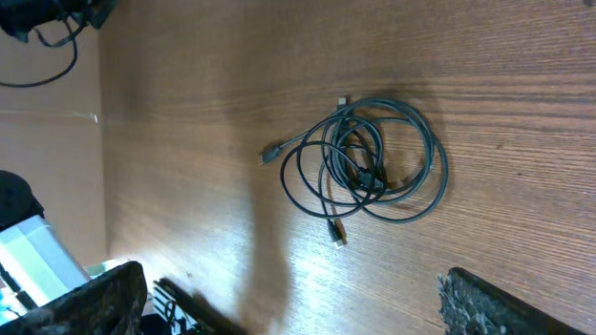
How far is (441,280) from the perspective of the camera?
10.13 inches

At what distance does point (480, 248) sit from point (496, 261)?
0.013 meters

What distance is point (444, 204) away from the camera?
0.827ft

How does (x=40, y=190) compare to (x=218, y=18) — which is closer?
(x=218, y=18)

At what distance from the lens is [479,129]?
231 mm

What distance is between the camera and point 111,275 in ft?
0.261

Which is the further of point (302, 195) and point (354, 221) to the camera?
point (302, 195)

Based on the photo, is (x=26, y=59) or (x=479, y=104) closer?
(x=479, y=104)

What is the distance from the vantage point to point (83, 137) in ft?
2.622

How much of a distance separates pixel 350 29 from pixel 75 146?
79.5 cm

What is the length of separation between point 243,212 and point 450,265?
0.272 metres

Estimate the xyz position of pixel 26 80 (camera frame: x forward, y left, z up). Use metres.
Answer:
(0.706, 0.626, 0.201)

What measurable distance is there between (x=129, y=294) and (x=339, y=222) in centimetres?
25.6

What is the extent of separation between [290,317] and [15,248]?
32.1cm

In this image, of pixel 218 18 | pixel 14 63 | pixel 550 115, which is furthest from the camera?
pixel 14 63

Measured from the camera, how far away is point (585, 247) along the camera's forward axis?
0.196m

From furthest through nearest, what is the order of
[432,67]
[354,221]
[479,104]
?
[354,221], [432,67], [479,104]

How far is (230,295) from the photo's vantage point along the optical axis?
47.0 cm

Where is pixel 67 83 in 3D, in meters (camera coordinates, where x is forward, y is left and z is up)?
(0.761, 0.573, 0.209)

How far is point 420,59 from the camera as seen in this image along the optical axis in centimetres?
25.7

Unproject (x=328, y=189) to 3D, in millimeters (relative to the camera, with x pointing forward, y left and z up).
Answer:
(332, -32, -23)

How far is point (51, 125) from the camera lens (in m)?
0.748

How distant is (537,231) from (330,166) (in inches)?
6.85
